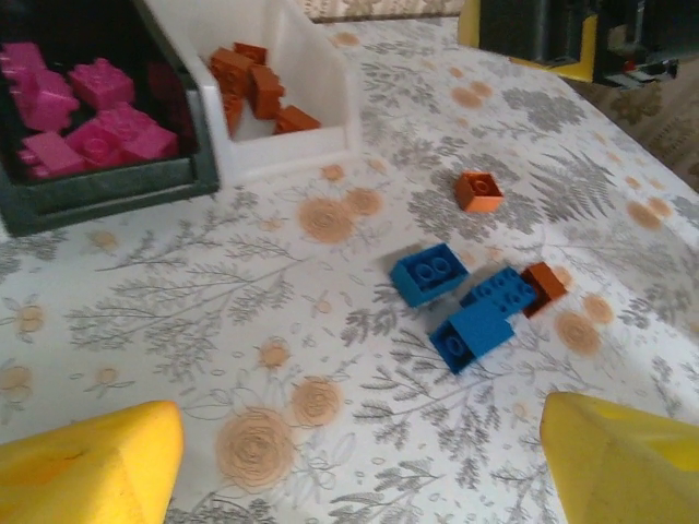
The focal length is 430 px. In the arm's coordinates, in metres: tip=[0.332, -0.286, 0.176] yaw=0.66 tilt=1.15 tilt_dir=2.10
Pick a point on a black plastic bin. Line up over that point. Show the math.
Black plastic bin: at (109, 193)
Where the gripper would land: (274, 520)
Offset right in the image ≈ -0.123 m
Offset up in the image ≈ 0.160 m
Image right, in the arm's axes = (cos(yaw), sin(yaw)) = (cos(0.66), sin(0.66)) = (0.790, 0.613)
Image up, in the arm's axes = (-sin(yaw), cos(yaw)) = (-0.613, 0.790)
Move = offset right · image right + offset up · image up = -0.123 · (0.790, 0.613) + 0.160 · (-0.613, 0.790) = (-0.195, 0.051) m
Target = tip + move = (0.332, -0.286) + (-0.195, 0.051) = (0.137, -0.235) m
Distance to move = √((-0.195)² + 0.051²) = 0.202 m
Lined up already (within 0.02 m)? 0.202 ≥ 0.02, so no
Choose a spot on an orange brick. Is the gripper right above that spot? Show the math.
Orange brick: at (477, 191)
Where the gripper would land: (274, 520)
Offset right in the image ≈ 0.146 m
Offset up in the image ≈ 0.252 m
Image right, in the arm's axes = (cos(yaw), sin(yaw)) = (cos(0.66), sin(0.66)) = (0.790, 0.613)
Image up, in the arm's axes = (-sin(yaw), cos(yaw)) = (-0.613, 0.790)
Move = offset right · image right + offset up · image up = 0.146 · (0.790, 0.613) + 0.252 · (-0.613, 0.790) = (-0.039, 0.289) m
Target = tip + move = (0.332, -0.286) + (-0.039, 0.289) = (0.293, 0.003) m
Distance to move = √((-0.039)² + 0.289²) = 0.292 m
Lined up (within 0.02 m)? 0.292 ≥ 0.02, so no
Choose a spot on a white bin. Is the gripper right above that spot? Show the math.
White bin: at (296, 152)
Where the gripper would land: (274, 520)
Offset right in the image ≈ -0.016 m, ignoring height (the point only appears right of the landing spot because of the viewpoint)
Offset up in the image ≈ 0.231 m
Image right, in the arm's axes = (cos(yaw), sin(yaw)) = (cos(0.66), sin(0.66)) = (0.790, 0.613)
Image up, in the arm's axes = (-sin(yaw), cos(yaw)) = (-0.613, 0.790)
Move = offset right · image right + offset up · image up = -0.016 · (0.790, 0.613) + 0.231 · (-0.613, 0.790) = (-0.154, 0.173) m
Target = tip + move = (0.332, -0.286) + (-0.154, 0.173) = (0.178, -0.113) m
Distance to move = √((-0.154)² + 0.173²) = 0.232 m
Lined up (within 0.02 m)? 0.232 ≥ 0.02, so no
